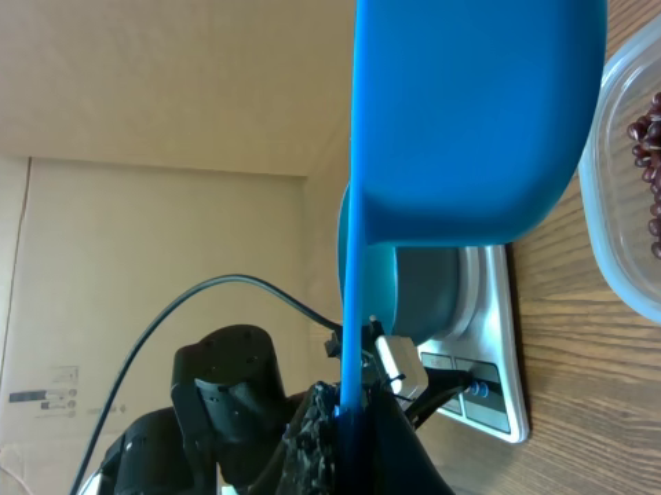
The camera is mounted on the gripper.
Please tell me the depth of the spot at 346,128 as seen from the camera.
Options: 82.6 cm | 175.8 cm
82.6 cm
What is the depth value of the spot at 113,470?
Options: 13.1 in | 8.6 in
13.1 in
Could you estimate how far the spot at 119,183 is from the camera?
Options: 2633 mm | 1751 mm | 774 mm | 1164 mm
1164 mm
